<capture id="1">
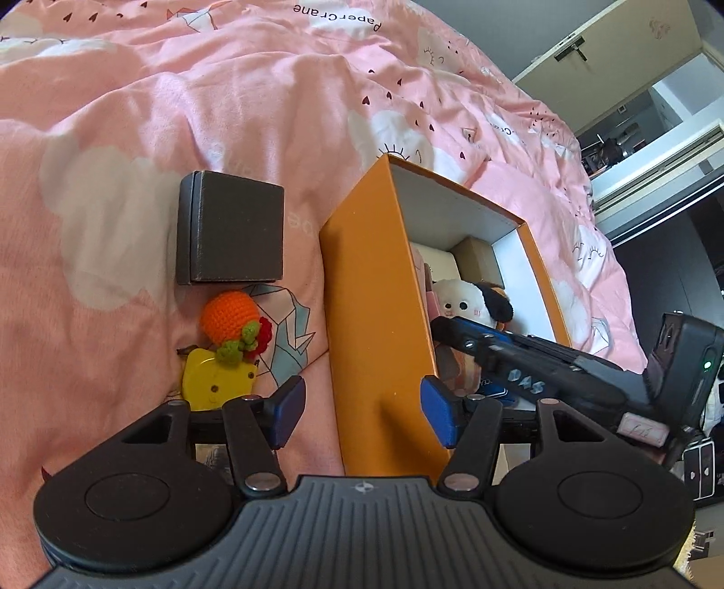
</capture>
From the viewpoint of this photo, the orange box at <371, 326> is 24 centimeters away.
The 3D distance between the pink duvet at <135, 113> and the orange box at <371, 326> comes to 25 centimeters.
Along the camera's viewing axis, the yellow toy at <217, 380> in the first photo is 22 centimeters out.
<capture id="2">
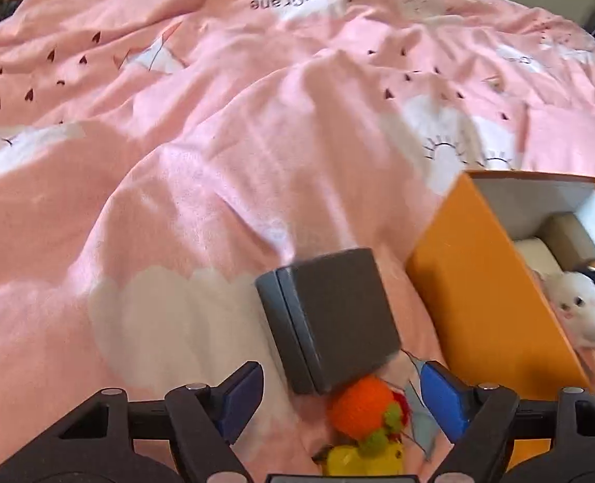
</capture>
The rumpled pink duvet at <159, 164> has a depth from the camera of 26 centimeters.
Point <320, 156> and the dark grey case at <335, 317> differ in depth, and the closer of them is the dark grey case at <335, 317>.
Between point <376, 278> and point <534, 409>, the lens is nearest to point <534, 409>.
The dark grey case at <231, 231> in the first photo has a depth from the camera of 21 centimeters.
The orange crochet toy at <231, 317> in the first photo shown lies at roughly 21 centimeters from the camera.
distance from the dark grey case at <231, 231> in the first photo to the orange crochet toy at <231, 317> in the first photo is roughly 6 centimeters
